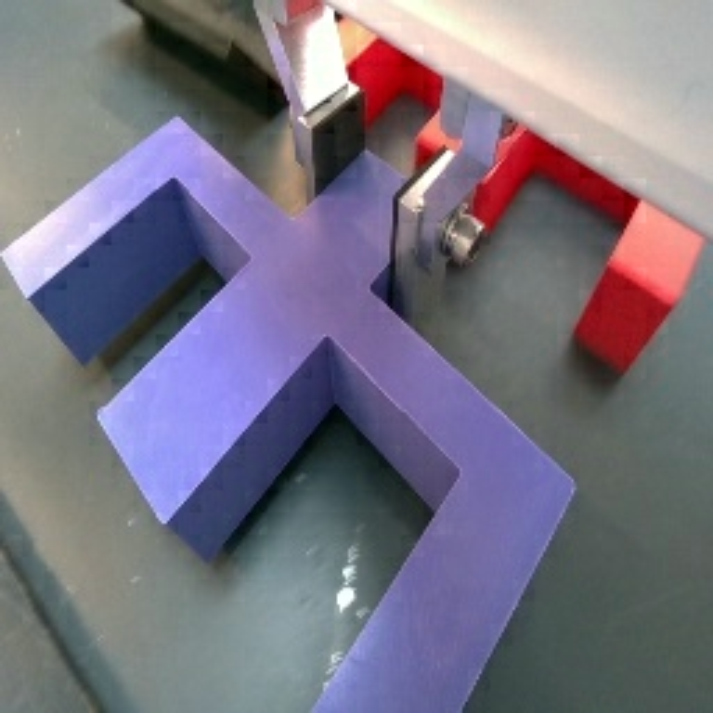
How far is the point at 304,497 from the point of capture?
0.138 metres

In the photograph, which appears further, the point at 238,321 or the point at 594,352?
the point at 594,352

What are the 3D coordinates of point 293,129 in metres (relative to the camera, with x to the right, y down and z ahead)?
(-0.018, -0.057, 0.146)

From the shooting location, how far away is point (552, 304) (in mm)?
164

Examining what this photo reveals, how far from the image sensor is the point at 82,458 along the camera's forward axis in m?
0.146

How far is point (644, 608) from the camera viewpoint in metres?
0.120

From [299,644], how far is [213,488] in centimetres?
4.2

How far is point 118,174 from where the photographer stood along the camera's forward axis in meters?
0.154

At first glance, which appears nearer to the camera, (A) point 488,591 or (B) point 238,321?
(A) point 488,591

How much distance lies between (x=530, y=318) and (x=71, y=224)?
0.538ft

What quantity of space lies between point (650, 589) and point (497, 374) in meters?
0.064

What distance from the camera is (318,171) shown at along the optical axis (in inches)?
5.76

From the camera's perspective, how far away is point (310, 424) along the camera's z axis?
0.141m

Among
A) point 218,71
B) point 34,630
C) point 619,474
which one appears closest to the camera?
point 34,630

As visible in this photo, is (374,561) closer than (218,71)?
Yes

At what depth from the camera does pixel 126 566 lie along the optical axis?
5.16 inches

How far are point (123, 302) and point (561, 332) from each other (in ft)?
0.535

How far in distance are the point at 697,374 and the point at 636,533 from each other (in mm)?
54

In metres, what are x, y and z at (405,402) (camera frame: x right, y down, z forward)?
(0.015, 0.009, 0.112)

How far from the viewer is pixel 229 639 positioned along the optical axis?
4.80 inches

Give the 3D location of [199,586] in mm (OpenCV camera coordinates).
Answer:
(-44, 51, 128)

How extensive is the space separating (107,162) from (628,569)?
0.788 feet

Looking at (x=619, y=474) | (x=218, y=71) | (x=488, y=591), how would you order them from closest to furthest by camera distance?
(x=488, y=591) → (x=619, y=474) → (x=218, y=71)
